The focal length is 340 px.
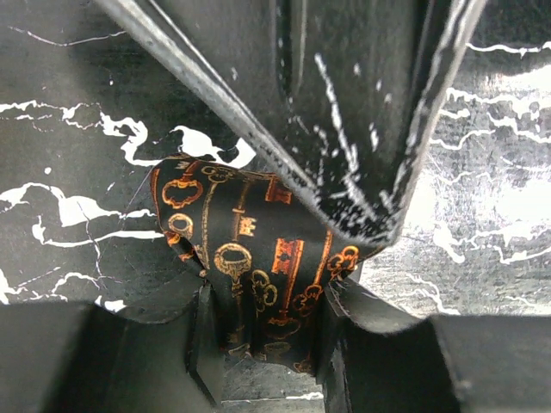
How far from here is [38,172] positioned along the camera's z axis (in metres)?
0.153

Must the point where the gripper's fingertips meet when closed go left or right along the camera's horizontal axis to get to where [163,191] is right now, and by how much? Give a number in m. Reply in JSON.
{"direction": "left", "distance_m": 0.031}

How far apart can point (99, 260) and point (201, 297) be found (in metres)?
0.091

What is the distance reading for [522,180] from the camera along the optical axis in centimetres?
17.0

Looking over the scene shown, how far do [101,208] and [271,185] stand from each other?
99mm

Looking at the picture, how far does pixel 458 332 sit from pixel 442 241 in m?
0.148

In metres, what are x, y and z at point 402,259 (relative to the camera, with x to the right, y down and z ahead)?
(0.062, 0.024, 0.164)

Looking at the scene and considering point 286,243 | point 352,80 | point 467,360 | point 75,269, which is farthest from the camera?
point 75,269

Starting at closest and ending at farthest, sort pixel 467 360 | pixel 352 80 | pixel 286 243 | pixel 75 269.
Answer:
1. pixel 467 360
2. pixel 352 80
3. pixel 286 243
4. pixel 75 269

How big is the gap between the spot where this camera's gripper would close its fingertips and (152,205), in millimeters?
60

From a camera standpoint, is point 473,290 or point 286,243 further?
point 473,290

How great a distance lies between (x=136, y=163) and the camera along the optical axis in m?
0.156

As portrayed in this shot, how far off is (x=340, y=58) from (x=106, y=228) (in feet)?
0.458

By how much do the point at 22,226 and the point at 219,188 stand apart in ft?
0.380

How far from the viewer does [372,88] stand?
0.171ft

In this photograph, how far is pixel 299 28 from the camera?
49 mm

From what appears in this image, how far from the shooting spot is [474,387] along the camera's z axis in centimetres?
3.0

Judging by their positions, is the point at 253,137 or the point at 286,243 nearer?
the point at 253,137

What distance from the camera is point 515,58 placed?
0.173m

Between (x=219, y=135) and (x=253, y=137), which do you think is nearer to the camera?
(x=253, y=137)

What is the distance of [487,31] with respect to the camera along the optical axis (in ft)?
0.565

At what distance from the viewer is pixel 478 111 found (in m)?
0.170

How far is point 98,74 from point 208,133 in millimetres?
59

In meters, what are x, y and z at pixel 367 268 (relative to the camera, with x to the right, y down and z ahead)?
(0.044, 0.028, 0.162)

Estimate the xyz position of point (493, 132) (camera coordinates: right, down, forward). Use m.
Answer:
(0.111, -0.039, 0.170)

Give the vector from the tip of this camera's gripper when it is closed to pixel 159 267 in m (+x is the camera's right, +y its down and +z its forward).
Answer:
(-0.052, 0.007, 0.006)

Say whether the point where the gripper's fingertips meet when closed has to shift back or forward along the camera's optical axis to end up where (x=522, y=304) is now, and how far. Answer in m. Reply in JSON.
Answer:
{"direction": "forward", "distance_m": 0.019}
